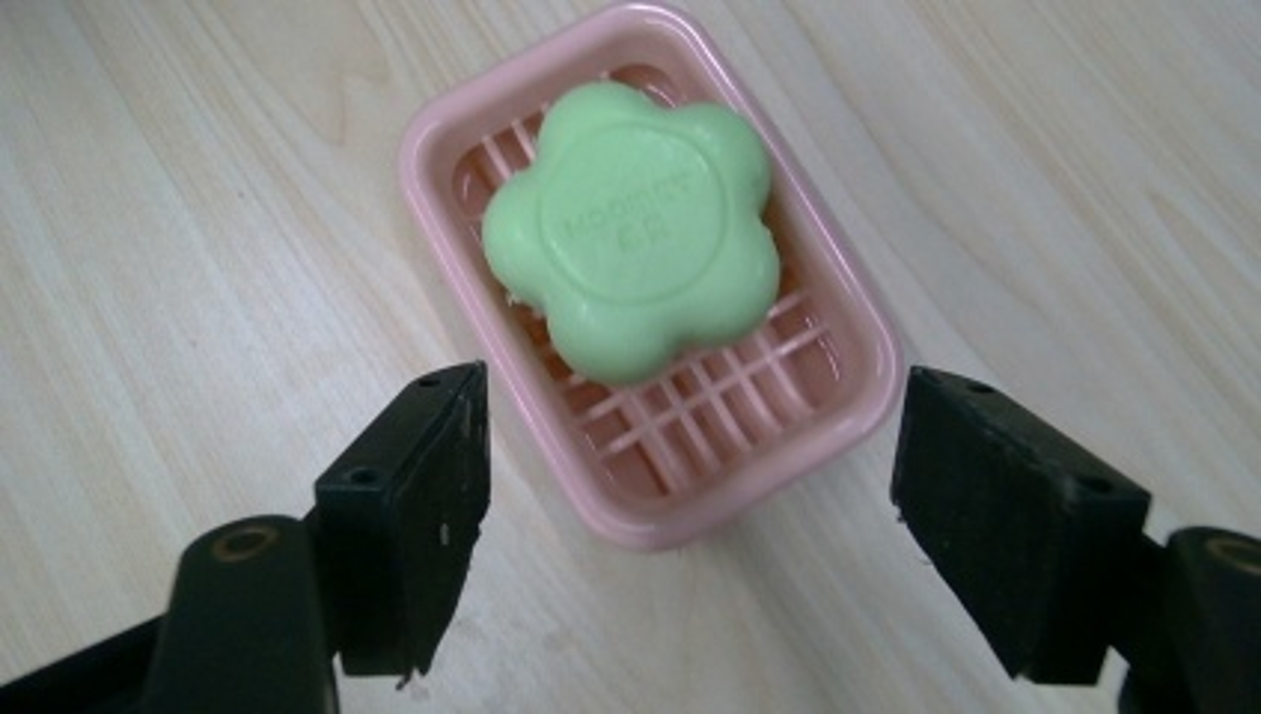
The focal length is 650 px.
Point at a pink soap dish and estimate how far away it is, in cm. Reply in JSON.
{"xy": [676, 447], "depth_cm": 16.3}
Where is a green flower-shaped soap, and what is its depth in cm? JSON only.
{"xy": [629, 245], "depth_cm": 13.1}
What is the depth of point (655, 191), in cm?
13.2
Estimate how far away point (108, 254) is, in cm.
18.9
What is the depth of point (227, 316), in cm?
18.5
